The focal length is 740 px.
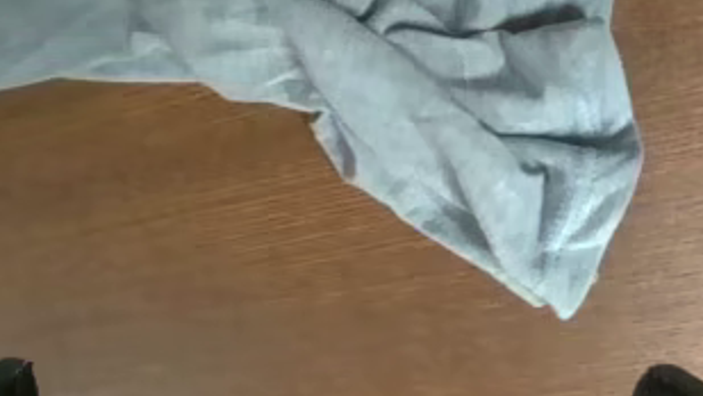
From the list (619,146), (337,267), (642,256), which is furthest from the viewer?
(337,267)

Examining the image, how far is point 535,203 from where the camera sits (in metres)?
0.259

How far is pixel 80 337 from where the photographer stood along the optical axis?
329 mm

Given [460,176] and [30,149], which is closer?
[460,176]

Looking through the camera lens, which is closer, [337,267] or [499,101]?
[499,101]

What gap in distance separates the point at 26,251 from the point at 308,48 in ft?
0.531

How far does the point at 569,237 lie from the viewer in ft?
0.864

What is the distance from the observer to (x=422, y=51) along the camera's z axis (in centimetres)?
26.9

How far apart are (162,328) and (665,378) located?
261 millimetres

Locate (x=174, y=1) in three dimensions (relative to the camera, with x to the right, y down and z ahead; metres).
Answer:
(-0.071, -0.079, 0.288)

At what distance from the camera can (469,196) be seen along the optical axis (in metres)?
0.264

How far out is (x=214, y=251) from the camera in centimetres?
31.0

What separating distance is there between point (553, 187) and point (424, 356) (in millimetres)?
90

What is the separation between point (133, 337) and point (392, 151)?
5.65 inches

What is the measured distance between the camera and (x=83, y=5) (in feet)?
0.977

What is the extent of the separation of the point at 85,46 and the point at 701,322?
0.871ft

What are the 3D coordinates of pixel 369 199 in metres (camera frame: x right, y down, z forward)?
(0.007, 0.000, 0.294)

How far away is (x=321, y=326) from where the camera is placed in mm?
308

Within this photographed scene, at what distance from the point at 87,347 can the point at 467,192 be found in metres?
0.183

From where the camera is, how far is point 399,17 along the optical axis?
275 millimetres

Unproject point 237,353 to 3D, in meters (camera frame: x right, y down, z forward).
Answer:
(-0.048, 0.065, 0.317)

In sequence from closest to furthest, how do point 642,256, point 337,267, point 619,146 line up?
point 619,146
point 642,256
point 337,267
